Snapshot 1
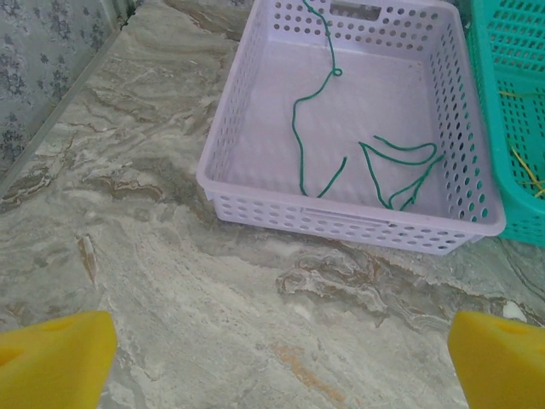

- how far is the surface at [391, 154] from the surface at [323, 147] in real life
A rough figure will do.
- around 8 centimetres
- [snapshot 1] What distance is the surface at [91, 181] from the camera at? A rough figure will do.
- around 36 centimetres
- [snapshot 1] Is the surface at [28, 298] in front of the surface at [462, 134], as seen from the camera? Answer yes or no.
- yes
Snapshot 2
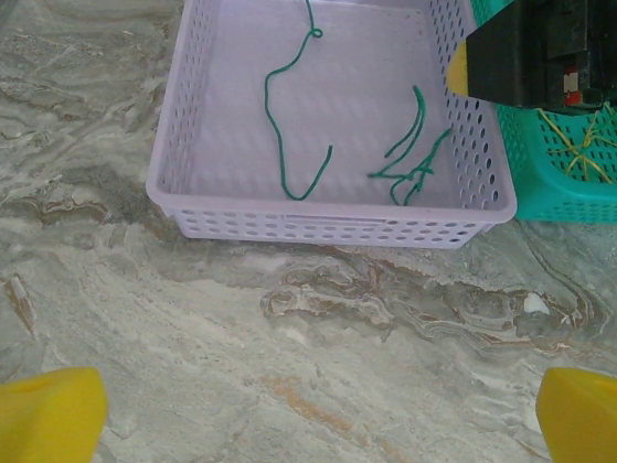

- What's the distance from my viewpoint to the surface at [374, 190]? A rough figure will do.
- around 39 centimetres
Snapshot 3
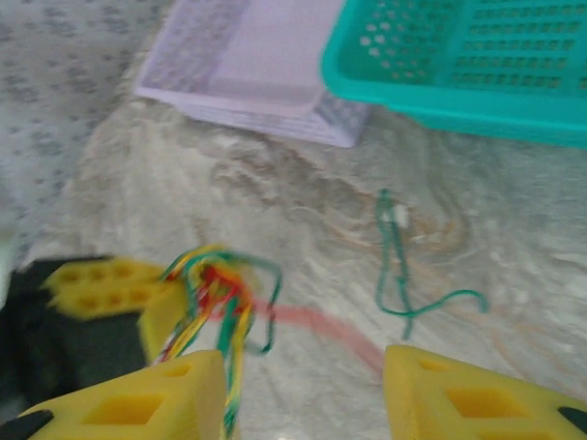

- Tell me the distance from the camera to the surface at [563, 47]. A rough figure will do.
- around 29 centimetres
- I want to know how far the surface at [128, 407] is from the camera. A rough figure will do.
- around 7 centimetres
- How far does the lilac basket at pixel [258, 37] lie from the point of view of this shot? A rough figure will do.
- around 48 centimetres
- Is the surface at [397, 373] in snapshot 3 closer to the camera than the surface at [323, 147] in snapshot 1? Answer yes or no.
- yes
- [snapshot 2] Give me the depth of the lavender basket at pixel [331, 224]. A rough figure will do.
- around 31 centimetres
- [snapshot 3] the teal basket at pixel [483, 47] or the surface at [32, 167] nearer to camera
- the teal basket at pixel [483, 47]
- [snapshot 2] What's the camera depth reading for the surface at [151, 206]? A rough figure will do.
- around 37 centimetres
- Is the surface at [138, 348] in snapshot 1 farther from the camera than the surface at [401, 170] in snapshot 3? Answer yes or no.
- no
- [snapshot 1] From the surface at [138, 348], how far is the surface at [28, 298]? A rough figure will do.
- around 11 centimetres
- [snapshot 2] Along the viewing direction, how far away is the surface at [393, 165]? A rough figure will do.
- around 40 centimetres
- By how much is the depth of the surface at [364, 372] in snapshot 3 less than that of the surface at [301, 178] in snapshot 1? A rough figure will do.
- 8 centimetres
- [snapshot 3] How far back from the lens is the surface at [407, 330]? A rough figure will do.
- around 28 centimetres
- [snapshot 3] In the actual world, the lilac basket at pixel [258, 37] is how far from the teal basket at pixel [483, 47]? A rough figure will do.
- around 27 centimetres
